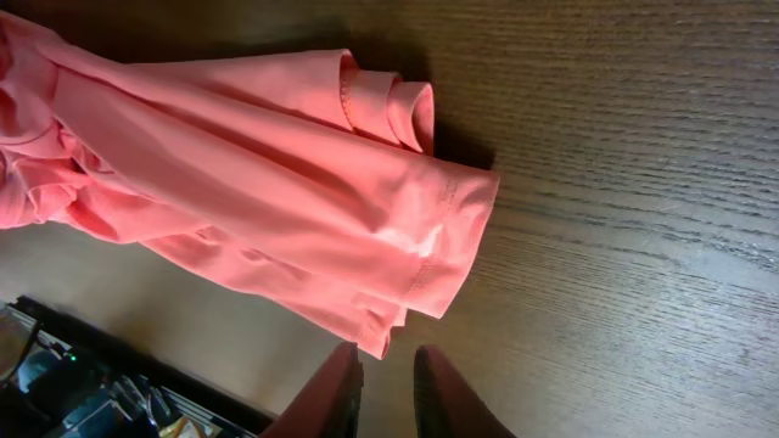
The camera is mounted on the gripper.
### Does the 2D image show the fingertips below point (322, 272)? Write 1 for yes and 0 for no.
1

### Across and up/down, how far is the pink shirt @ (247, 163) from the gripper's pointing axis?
left by 2.4 in / up by 0.8 in

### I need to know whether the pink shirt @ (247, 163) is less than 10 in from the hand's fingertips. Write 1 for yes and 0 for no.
1

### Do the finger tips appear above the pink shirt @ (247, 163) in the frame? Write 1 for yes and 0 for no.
0

